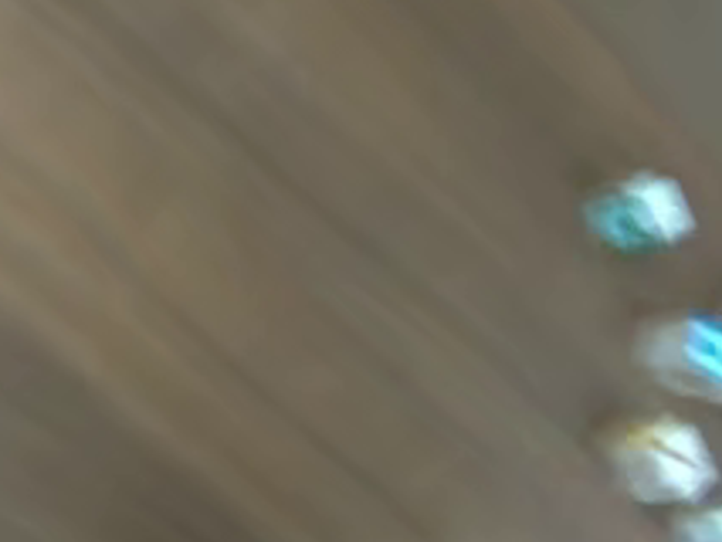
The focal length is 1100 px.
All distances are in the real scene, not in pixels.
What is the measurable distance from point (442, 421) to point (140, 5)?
23.9cm

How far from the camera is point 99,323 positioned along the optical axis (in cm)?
42.7

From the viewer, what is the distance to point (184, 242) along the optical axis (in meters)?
0.462

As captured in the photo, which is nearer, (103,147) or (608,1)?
(103,147)

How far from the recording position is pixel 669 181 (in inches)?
27.98

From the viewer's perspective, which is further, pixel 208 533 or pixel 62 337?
pixel 208 533

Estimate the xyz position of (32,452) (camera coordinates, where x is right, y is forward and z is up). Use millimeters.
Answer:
(-121, 396, -68)

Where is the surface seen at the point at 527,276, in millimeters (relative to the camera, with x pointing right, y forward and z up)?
(81, 606, -3)

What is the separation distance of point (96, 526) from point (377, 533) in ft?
0.465

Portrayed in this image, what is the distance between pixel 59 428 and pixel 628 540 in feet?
1.086

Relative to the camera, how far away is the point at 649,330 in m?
0.664

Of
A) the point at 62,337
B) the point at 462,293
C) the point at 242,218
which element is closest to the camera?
the point at 62,337

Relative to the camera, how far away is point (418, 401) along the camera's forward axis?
535 millimetres

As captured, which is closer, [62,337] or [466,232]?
[62,337]

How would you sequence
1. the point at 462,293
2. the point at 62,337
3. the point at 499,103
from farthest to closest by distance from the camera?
the point at 499,103
the point at 462,293
the point at 62,337

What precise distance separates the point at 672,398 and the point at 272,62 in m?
0.305

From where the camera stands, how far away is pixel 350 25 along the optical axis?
0.559 meters

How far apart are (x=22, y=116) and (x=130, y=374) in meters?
0.112

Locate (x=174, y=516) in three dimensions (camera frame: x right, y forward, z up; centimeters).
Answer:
(-7.4, 43.2, -9.7)

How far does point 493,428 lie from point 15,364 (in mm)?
255

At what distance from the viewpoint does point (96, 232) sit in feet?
1.424

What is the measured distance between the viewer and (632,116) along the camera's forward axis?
27.55 inches

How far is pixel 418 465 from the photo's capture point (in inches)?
20.71
